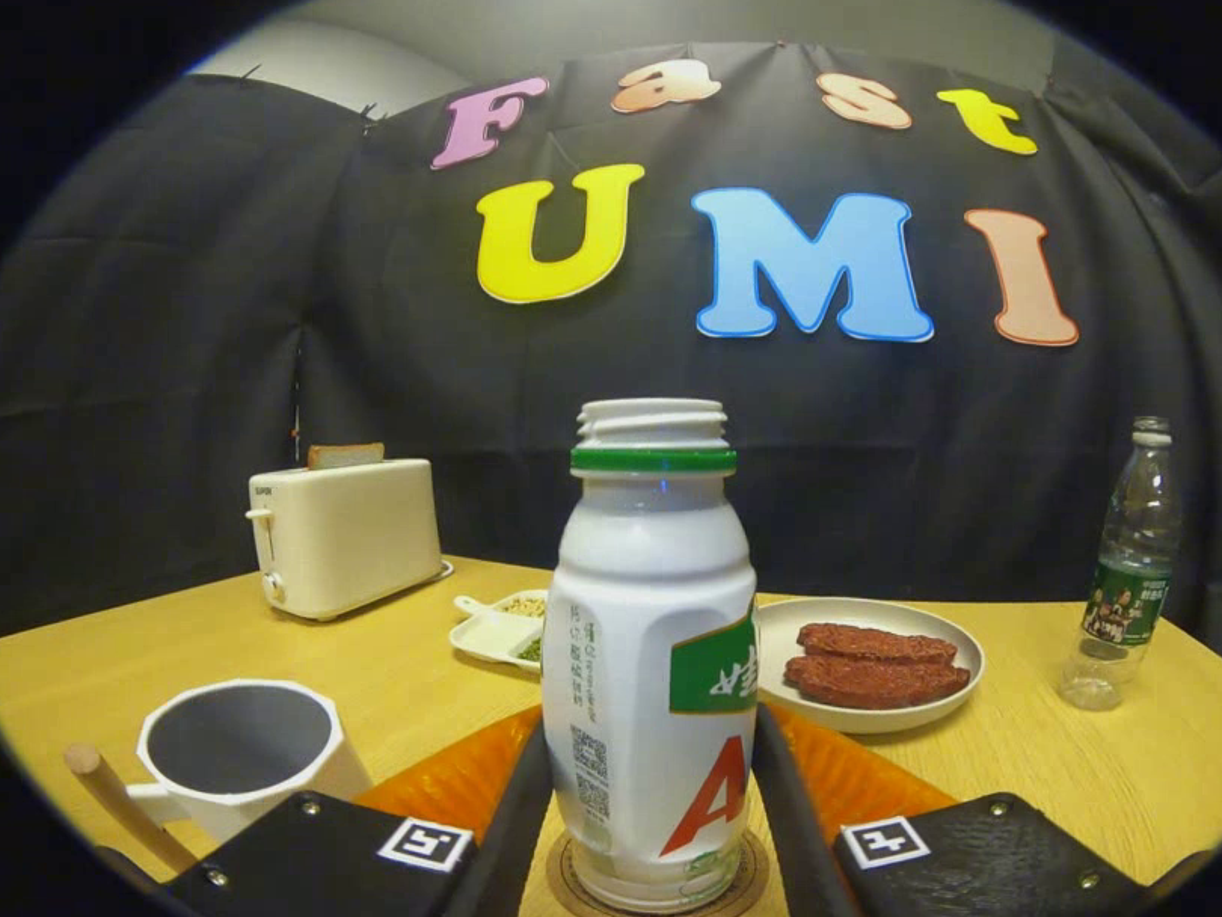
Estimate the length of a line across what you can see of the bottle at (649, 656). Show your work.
Physical span ≈ 4.6 cm
Endpoints: (542, 656), (756, 656)
Span in the image = 756 − 542 = 214 px
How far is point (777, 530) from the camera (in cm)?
63.0
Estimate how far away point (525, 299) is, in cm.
66.7
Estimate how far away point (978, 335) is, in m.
0.506
